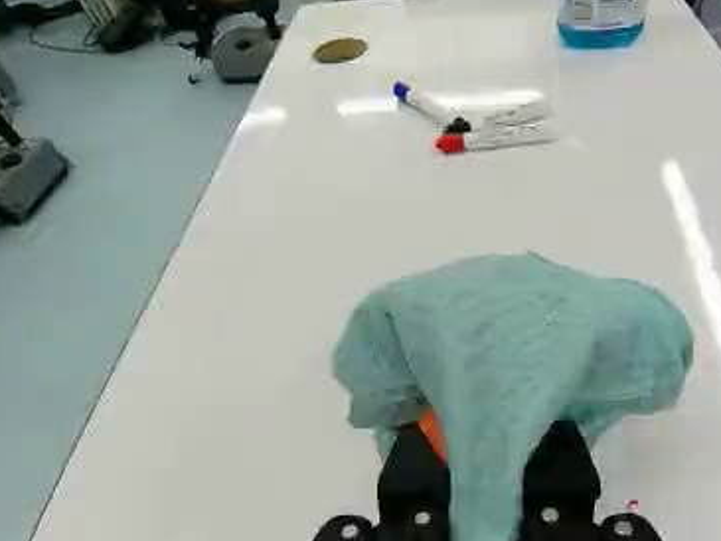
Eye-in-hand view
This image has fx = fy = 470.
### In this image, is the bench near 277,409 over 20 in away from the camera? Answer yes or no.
No.

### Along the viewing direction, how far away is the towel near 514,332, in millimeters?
146 mm.

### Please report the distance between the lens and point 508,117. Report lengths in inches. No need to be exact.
20 in.

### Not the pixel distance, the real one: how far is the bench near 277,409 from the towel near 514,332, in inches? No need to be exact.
9 in.

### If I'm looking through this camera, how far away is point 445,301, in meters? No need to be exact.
0.16 m.

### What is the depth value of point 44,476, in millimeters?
1299 mm.

